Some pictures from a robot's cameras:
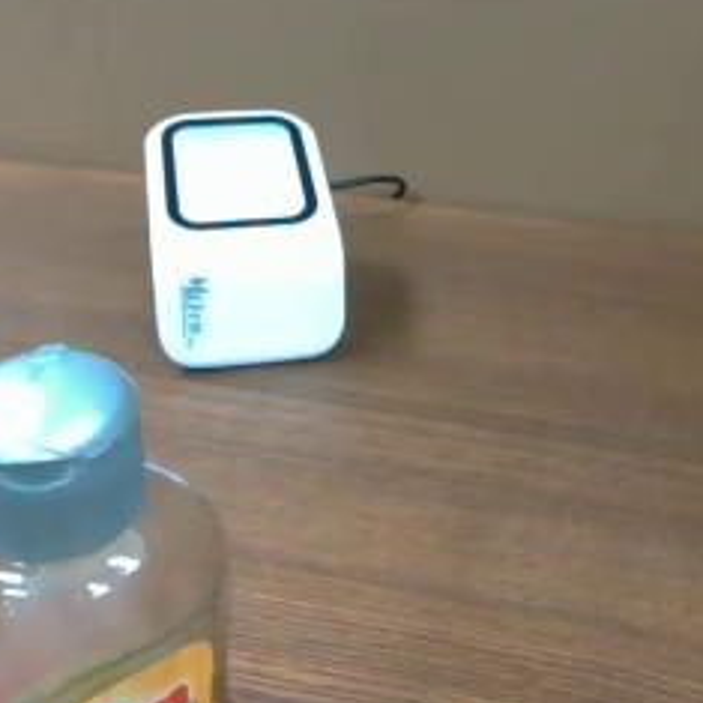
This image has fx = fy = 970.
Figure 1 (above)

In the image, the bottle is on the left.
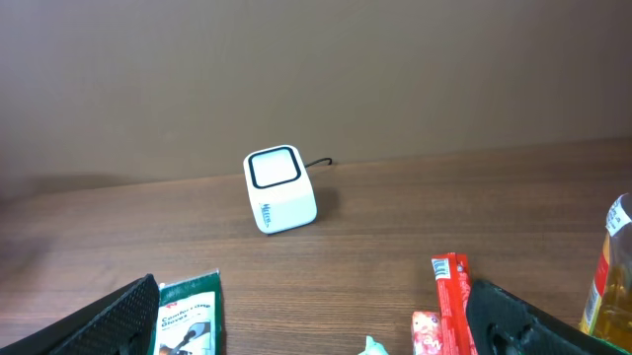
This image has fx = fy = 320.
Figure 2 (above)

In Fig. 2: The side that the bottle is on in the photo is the right.
